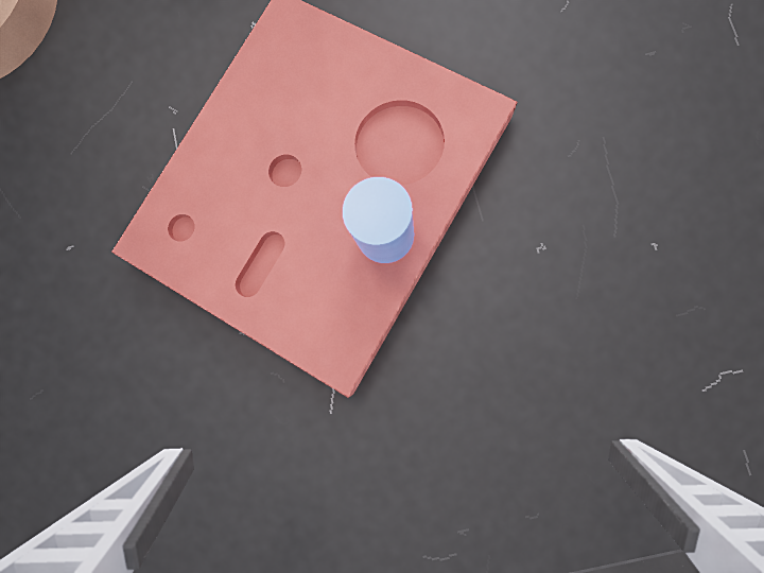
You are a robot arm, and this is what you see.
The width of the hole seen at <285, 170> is 1.4 centimetres.
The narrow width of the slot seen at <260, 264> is 1.0 centimetres.
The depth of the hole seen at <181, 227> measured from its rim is 0.3 centimetres.
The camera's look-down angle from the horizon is 81 degrees.
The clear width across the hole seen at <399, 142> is 3.6 centimetres.
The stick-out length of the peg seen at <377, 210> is 3.1 centimetres.
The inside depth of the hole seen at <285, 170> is 0.4 centimetres.
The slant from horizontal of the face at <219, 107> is 0 degrees.
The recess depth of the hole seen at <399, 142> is 0.4 centimetres.
